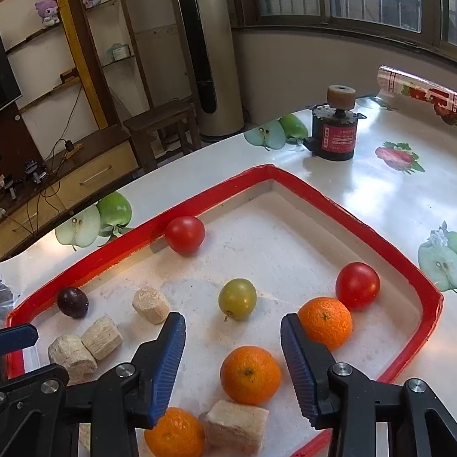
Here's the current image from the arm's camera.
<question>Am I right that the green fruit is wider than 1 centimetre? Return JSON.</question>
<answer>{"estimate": true}</answer>
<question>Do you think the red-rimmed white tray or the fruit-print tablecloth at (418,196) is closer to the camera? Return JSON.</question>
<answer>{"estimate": "red-rimmed white tray"}</answer>
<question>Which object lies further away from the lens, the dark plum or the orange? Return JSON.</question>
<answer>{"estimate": "dark plum"}</answer>
